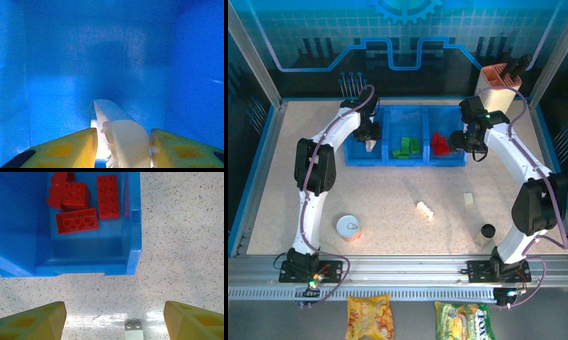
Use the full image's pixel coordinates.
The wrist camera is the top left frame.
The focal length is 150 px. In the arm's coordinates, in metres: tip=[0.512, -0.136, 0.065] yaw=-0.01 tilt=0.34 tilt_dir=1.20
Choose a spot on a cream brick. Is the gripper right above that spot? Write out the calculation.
Cream brick: pixel (121, 143)
Where the gripper would land: (123, 136)
Error right in the picture ≈ -0.003 m
Error up in the picture ≈ 0.004 m
Picture right, in the arm's axes = (cos(yaw), sin(yaw)) = (cos(-0.01), sin(-0.01)) = (1.000, -0.010)
Picture up, in the arm's axes = (-sin(yaw), cos(yaw)) = (0.010, 1.000)
Move = error right × picture right + error up × picture up = -0.003 × (1.000, -0.010) + 0.004 × (0.010, 1.000) = (-0.003, 0.004) m
Goal = tip + move = (0.512, -0.136) + (-0.003, 0.004) = (0.509, -0.132) m
Distance to move = √((-0.003)² + 0.004²) = 0.005 m
Lined up (within 0.02 m)? 0.005 < 0.02, so yes
